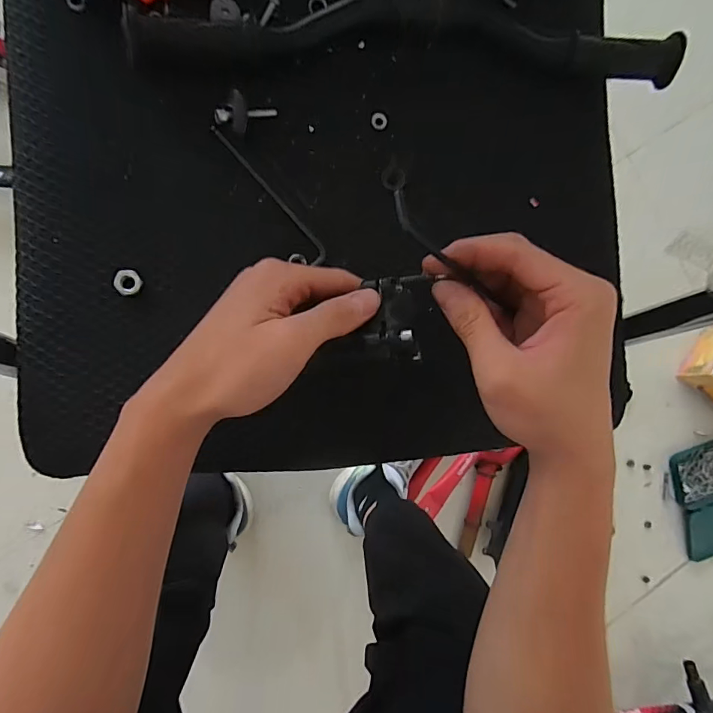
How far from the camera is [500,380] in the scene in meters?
0.218

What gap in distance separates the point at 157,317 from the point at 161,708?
1.059ft

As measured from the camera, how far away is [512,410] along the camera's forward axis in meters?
0.221

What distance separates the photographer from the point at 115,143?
311mm

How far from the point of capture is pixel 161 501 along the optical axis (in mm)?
218

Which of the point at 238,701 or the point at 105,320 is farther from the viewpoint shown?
the point at 238,701

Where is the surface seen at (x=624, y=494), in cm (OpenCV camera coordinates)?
(55.3, 28.9, 91.5)

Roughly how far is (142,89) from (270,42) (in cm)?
9.9

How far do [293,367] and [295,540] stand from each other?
63.6 centimetres

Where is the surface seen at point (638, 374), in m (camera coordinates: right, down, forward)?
(0.567, 0.042, 0.910)

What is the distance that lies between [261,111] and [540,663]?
39.5 centimetres

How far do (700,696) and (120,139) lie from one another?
1289 mm

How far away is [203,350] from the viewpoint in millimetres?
219

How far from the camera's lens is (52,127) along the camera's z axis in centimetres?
30.8

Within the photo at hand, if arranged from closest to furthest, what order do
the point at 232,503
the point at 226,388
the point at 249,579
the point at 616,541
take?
the point at 226,388 → the point at 232,503 → the point at 249,579 → the point at 616,541

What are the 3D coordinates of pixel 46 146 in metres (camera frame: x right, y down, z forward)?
(-0.210, -0.141, 0.305)

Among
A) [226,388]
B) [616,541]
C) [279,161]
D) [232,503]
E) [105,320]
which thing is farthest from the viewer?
[616,541]

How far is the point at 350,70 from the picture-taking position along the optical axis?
1.163 feet

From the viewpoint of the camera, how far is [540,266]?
0.718 ft

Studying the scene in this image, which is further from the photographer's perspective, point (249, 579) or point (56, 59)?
point (249, 579)

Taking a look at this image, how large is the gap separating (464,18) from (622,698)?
53.28 inches

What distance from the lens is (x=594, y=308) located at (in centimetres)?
21.1

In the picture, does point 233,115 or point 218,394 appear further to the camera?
point 233,115
